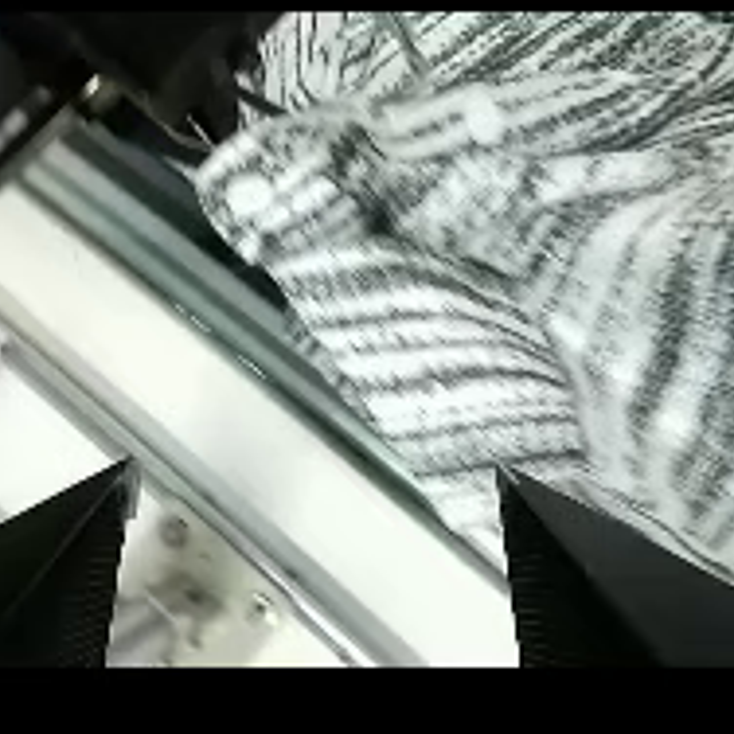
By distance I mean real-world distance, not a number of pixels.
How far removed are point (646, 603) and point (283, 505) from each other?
0.444 m

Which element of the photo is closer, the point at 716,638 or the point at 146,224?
the point at 716,638

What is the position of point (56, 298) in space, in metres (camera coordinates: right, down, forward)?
(-0.205, -0.045, 0.580)

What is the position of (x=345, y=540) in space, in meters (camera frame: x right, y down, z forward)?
(-0.013, 0.102, 0.525)

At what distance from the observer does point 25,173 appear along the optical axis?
577 mm

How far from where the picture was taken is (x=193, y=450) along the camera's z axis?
160 mm

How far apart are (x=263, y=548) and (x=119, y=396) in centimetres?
13.7

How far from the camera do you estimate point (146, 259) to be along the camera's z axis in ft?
1.813

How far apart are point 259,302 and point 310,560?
15.8 centimetres

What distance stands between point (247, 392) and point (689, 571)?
17.13 inches

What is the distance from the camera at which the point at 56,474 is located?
595 mm

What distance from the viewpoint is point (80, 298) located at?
573 mm

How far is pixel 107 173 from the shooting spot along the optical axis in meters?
0.555

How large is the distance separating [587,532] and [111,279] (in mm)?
484

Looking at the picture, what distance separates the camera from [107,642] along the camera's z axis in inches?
5.58

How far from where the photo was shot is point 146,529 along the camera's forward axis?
0.479ft

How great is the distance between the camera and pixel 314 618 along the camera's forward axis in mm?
530

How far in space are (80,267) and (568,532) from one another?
49.5cm

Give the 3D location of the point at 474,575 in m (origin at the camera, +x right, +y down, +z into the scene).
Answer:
(0.059, 0.116, 0.499)

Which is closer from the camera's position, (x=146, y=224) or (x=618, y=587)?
(x=618, y=587)
